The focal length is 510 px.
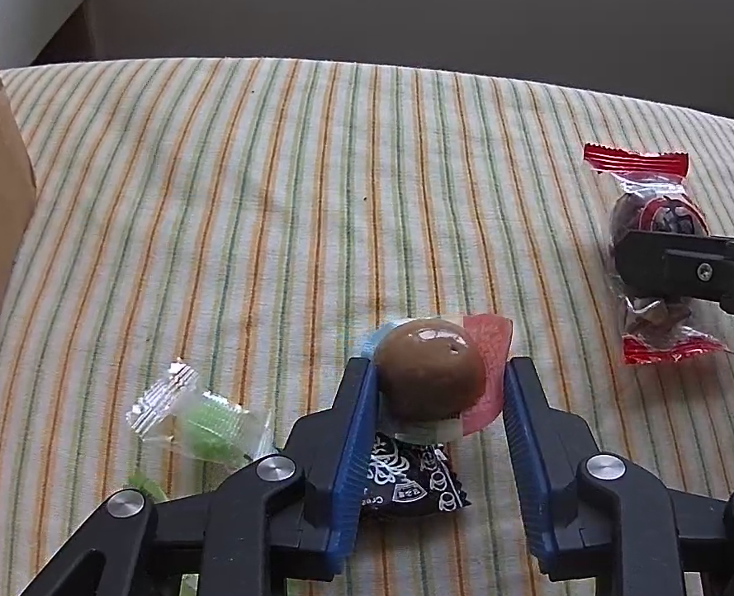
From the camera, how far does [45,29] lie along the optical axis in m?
0.42

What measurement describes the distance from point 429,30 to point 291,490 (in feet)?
2.15

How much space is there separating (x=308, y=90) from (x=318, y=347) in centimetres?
11.8

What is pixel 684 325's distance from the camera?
145 mm

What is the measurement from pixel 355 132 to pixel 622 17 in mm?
622

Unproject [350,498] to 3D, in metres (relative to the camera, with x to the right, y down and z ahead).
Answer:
(-0.004, 0.035, 0.084)

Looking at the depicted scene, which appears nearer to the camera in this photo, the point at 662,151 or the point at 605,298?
the point at 605,298

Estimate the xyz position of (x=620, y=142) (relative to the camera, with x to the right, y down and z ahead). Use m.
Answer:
(0.119, -0.072, 0.210)

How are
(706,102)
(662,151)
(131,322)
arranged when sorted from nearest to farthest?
1. (131,322)
2. (662,151)
3. (706,102)

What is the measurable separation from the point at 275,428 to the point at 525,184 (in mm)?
129

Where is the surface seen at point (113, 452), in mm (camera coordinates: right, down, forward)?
(-68, 42, 119)

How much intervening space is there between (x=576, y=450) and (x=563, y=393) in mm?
60

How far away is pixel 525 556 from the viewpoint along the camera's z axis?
0.12 metres

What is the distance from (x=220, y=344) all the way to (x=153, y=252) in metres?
0.04

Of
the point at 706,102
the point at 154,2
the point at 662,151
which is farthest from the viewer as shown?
the point at 706,102

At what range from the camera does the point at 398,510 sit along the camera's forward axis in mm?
112

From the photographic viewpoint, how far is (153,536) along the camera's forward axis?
72 millimetres

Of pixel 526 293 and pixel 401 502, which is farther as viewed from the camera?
pixel 526 293

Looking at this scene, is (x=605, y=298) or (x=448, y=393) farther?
(x=605, y=298)

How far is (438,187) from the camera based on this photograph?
0.18 metres

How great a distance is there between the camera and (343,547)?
76 mm

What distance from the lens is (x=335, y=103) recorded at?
7.87 inches

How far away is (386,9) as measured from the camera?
576 millimetres
